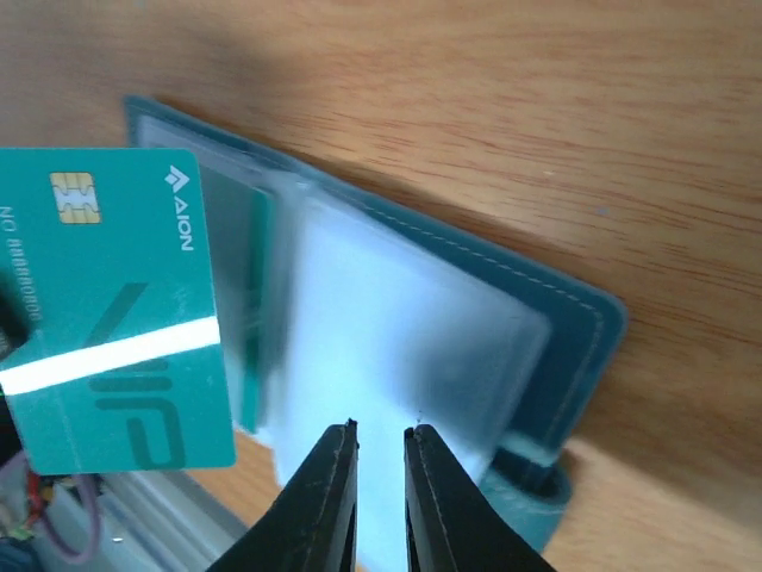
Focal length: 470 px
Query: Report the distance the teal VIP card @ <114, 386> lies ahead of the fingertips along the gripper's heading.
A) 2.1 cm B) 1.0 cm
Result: A)
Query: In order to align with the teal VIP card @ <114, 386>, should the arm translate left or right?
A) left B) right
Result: A)
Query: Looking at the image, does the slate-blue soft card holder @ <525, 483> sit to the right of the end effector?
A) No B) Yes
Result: B)
